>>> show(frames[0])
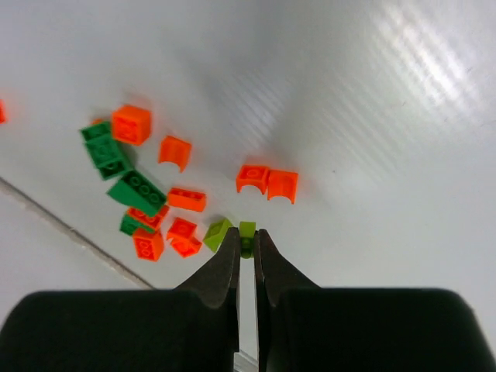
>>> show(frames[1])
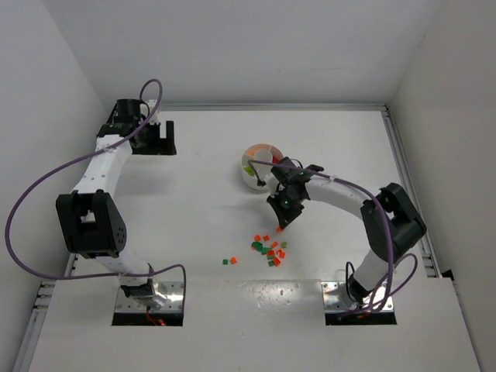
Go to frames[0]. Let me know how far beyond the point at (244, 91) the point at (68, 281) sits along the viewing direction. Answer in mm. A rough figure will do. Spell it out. one hundred thirty-four millimetres
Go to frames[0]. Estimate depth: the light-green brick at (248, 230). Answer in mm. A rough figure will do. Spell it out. one hundred forty-four millimetres
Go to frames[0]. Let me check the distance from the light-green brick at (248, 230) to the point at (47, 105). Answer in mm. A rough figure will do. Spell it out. one hundred forty-seven millimetres
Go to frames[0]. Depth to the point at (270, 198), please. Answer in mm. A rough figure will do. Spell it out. one hundred seventy-six millimetres
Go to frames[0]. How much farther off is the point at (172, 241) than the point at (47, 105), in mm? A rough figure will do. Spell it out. thirty-five millimetres
